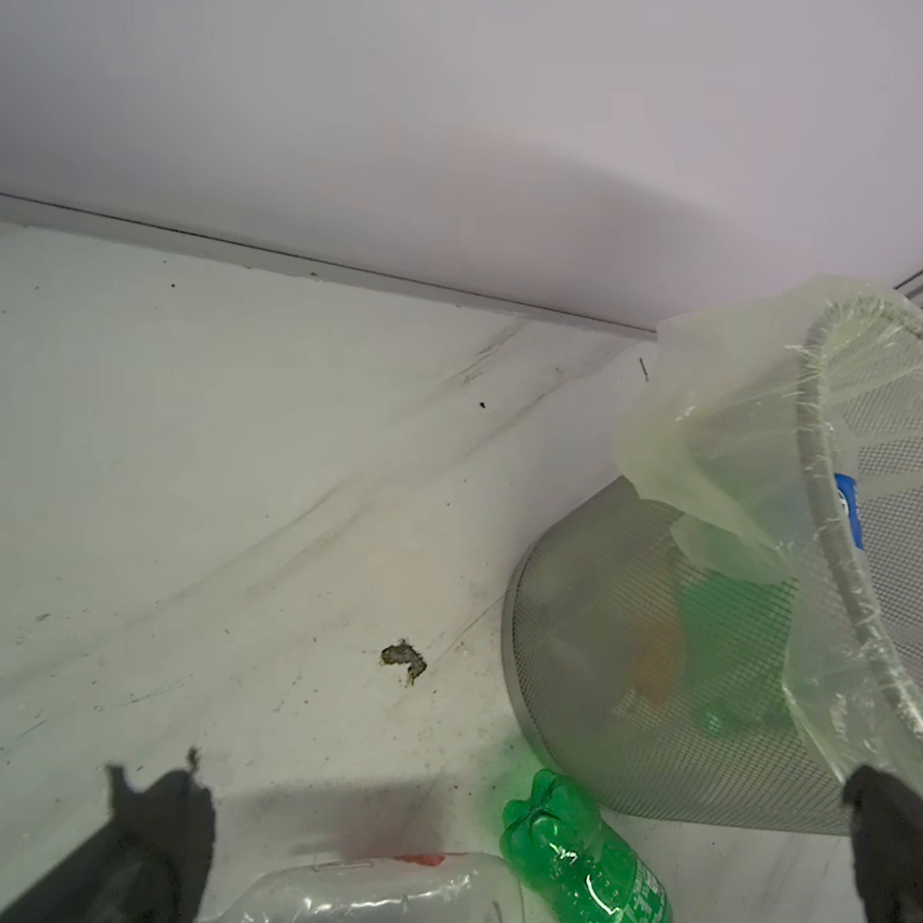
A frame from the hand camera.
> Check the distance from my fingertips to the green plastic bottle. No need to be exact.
33 cm.
